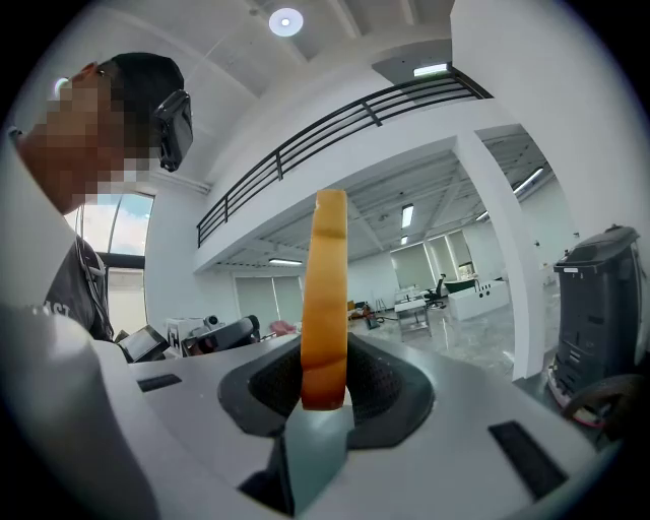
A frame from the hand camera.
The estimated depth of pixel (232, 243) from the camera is 2.24 meters.
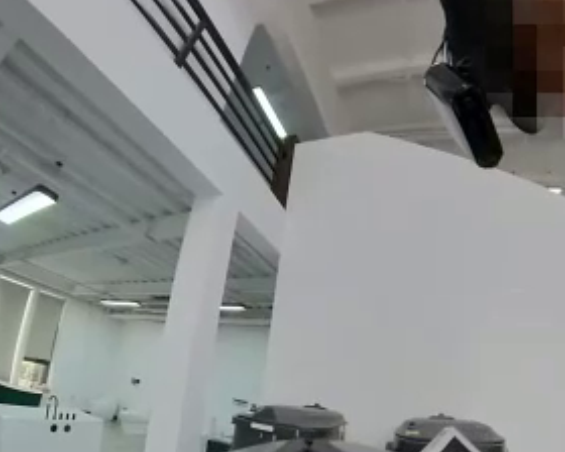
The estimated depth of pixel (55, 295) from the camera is 5.41 meters.
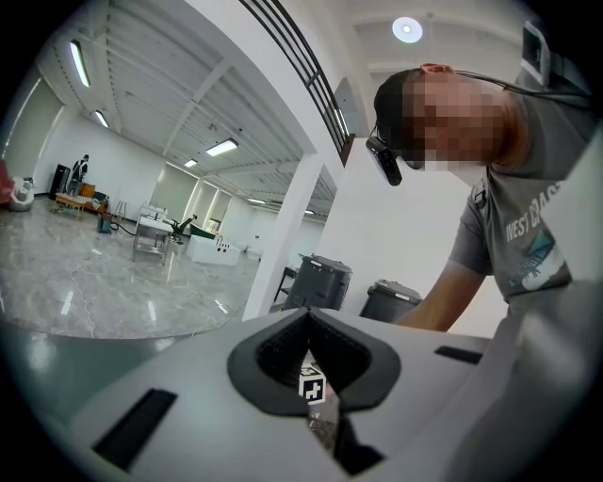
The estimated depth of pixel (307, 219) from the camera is 5.48 meters.
